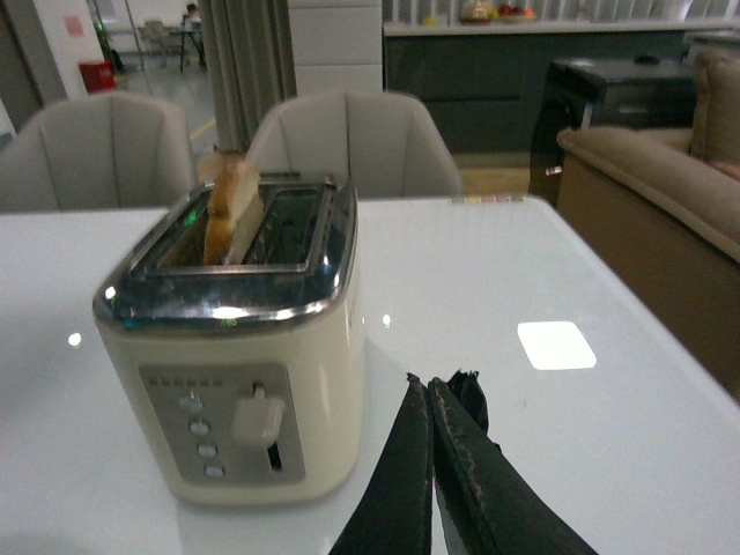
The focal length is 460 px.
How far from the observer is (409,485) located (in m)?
0.07

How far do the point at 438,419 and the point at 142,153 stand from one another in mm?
1111

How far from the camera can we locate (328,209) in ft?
1.19

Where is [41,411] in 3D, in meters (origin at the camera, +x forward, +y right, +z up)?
(0.444, -0.323, -0.125)

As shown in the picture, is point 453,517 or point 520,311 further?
point 520,311

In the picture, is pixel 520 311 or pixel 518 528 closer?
pixel 518 528

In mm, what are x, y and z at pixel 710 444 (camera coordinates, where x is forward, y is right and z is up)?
(397, 295, -141)

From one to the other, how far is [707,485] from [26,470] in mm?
564

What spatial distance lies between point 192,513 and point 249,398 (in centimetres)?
15.8

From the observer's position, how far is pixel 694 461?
383 mm

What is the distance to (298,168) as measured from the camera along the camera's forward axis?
3.382 ft

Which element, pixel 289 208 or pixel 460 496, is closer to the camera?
pixel 460 496

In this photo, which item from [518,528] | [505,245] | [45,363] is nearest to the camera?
[518,528]

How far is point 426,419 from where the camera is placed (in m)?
0.08

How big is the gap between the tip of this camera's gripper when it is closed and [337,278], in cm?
17.9

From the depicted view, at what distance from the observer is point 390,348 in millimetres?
511

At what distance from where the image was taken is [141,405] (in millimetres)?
272

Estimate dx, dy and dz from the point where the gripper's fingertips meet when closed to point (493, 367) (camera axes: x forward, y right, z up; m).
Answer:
(0.384, 0.119, -0.066)

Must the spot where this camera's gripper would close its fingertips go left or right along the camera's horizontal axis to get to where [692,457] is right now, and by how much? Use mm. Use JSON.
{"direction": "right", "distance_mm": 263}

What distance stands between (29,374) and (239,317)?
15.47 inches

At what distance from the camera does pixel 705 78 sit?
1.57 metres

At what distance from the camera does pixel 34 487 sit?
37.6cm

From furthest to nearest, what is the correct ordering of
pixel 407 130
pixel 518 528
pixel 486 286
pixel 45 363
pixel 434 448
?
pixel 407 130 > pixel 486 286 > pixel 45 363 > pixel 434 448 > pixel 518 528

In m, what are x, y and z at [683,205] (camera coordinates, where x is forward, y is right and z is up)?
(1.141, 0.780, 0.195)

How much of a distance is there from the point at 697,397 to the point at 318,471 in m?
0.38

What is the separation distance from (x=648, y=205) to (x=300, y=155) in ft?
3.16

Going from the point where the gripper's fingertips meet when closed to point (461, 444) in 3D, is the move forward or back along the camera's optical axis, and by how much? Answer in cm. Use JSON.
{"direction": "back", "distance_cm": 2.4}
